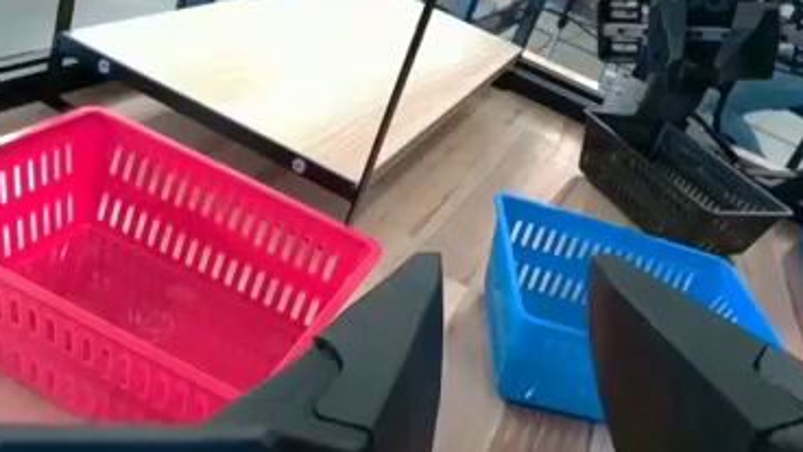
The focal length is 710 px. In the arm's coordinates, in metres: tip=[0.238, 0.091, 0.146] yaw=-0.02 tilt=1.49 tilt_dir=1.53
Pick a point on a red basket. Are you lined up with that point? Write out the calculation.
Red basket: pixel (112, 247)
Going straight down, the gripper lands: below the image
Gap right in the image ≈ -0.129 m
Gap up in the image ≈ 0.191 m
Image right, in the arm's axes = (cos(yaw), sin(yaw)) = (cos(-0.02), sin(-0.02)) = (1.000, -0.020)
Image up, in the arm's axes = (-sin(yaw), cos(yaw)) = (0.020, 1.000)
Move = gap right × image right + gap up × image up = -0.129 × (1.000, -0.020) + 0.191 × (0.020, 1.000) = (-0.125, 0.194) m
Goal = tip + move = (0.238, 0.091) + (-0.125, 0.194) = (0.113, 0.285) m
Distance to move = √((-0.125)² + 0.194²) = 0.231 m
Lined up (within 0.02 m)? 0.231 ≥ 0.02, so no
